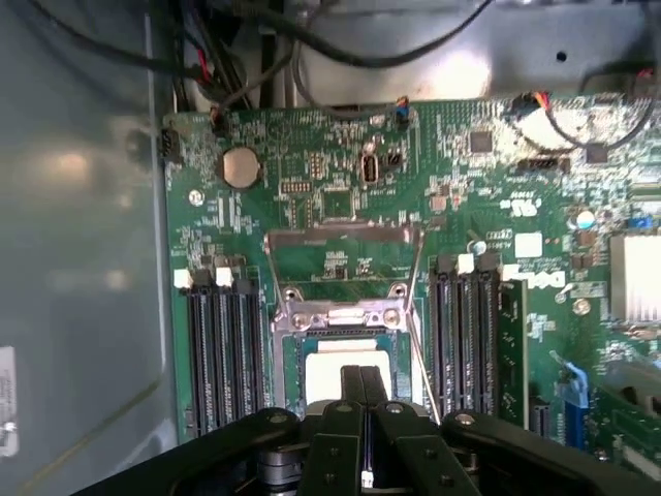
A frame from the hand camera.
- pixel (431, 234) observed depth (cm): 20.7
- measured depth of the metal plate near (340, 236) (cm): 20.9
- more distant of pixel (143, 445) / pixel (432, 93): pixel (432, 93)
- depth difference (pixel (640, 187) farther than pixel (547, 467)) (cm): 12.3
